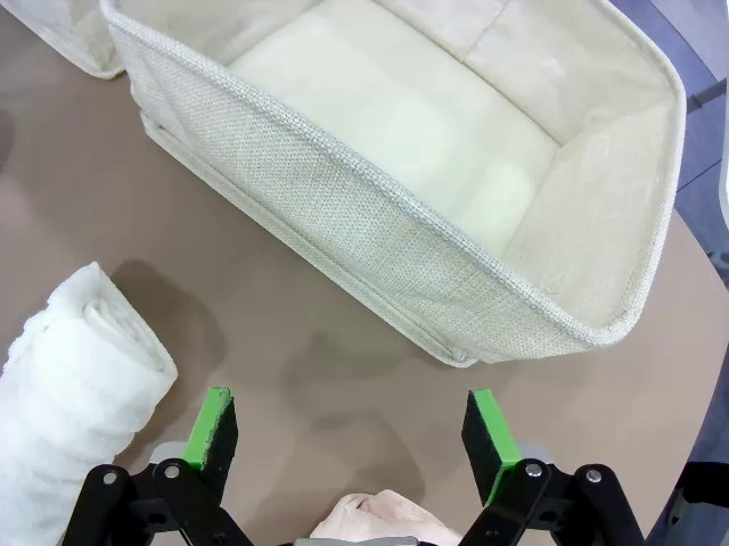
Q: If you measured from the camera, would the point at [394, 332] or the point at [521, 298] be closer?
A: The point at [521, 298]
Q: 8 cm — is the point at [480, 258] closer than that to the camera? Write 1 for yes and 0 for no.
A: 0
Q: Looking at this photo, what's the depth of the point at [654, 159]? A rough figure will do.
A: ~18 cm
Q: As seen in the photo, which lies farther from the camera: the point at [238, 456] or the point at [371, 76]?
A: The point at [371, 76]
